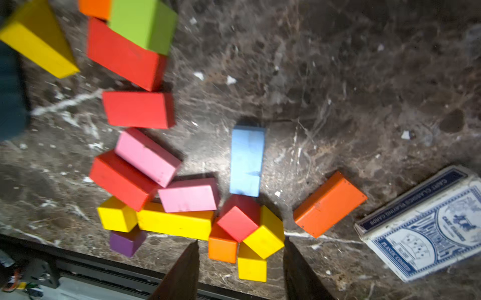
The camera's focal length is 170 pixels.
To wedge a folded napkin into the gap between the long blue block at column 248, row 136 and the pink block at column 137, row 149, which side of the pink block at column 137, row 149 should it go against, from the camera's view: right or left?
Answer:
right
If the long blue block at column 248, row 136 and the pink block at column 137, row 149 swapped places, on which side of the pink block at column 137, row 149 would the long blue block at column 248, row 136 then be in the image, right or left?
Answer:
left
